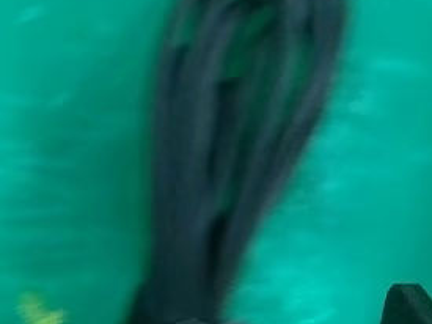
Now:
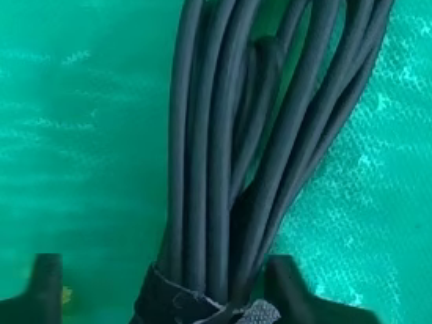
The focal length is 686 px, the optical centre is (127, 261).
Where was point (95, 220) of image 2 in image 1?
[80, 247]
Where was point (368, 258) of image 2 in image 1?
[333, 273]
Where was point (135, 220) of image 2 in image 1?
[118, 246]
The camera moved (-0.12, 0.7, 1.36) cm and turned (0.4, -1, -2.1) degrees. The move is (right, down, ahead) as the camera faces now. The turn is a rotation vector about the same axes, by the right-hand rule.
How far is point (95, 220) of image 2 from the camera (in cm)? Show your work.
Match in image 1: (80, 247)
Lens distortion: small
Without the rotation = (80, 247) rotated by (-0.4, 1, 2.1) degrees = (92, 250)
Parallax in y = 250 - 220 = 30 px
Pixels from centre = 250 - 261 = -11 px
Depth = (focal length × move down - pixels from centre × move ahead) / parallax = (686 × 0.7 - (-11) × 1.36) / 30 = (480.2 - (-14.96)) / 30 = 495.16 / 30 = 16.5 cm
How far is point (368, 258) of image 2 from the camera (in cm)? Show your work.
Match in image 1: (333, 273)
Lens distortion: small
Without the rotation = (333, 273) rotated by (-0.4, 1, 2.1) degrees = (345, 286)
Parallax in y = 286 - 258 = 28 px
Pixels from centre = 286 - 261 = 25 px
Depth = (focal length × move down - pixels from centre × move ahead) / parallax = (686 × 0.7 - 25 × 1.36) / 28 = (480.2 - 34) / 28 = 446.2 / 28 = 15.9 cm
